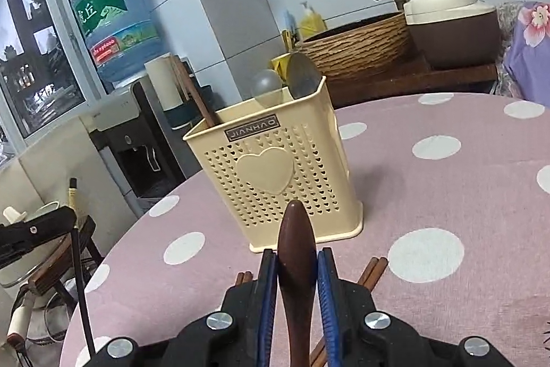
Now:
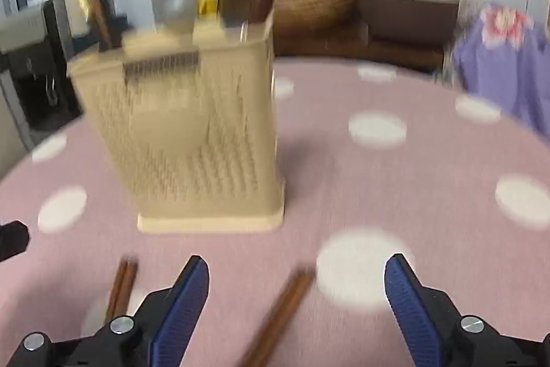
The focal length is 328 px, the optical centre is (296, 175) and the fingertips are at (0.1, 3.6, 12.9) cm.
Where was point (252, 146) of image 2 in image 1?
[327, 176]
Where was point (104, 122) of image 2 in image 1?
[216, 173]
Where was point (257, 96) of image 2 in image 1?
[323, 136]
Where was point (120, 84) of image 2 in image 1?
[225, 143]
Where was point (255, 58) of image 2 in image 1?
[314, 113]
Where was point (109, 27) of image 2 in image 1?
[202, 99]
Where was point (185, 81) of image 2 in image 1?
[271, 134]
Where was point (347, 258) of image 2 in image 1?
[412, 249]
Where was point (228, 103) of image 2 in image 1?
[303, 146]
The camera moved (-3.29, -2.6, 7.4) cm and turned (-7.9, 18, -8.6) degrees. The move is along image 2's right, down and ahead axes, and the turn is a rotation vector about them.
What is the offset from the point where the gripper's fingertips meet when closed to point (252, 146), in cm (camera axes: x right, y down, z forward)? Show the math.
Match in image 1: (327, 176)
Lens distortion: small
Without the rotation = (327, 176) rotated by (7.9, -18, 8.6) degrees = (226, 127)
Disparity in x = 226 - 252 = -26 px
Pixels from centre = 226 - 296 = -70 px
Depth = (focal length × move right - pixels from centre × move ahead) / disparity = (328 × (-3.29) - (-70) × 7.4) / (-26) = (-1079.12 - (-518)) / (-26) = -561.12 / (-26) = 21.6 cm
Right of the camera = (x - centre x) × depth / focal length = (252 - 296) × 21.6 / 328 = -2.9 cm
Down from the camera = (y - centre y) × depth / focal length = (146 - 175) × 21.6 / 328 = -1.9 cm
From the fingertips = (right, down, depth) - fingertips = (-2.9, -1.9, 21.6) - (0.1, 3.6, 12.9) = (-3.0, -5.5, 8.7) cm
Would closing now pinch that exact spot? no
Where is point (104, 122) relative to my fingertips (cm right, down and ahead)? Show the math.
Match in image 1: (216, 173)
Lens distortion: too large to triangulate
Estimated depth ≈ 20.1 cm
Right of the camera ≈ -13.6 cm
Down from the camera ≈ -3.8 cm
From the fingertips = (right, down, depth) - fingertips = (-13.6, -3.8, 20.1) - (0.1, 3.6, 12.9) = (-13.7, -7.4, 7.2) cm
Would closing now pinch that exact spot? no
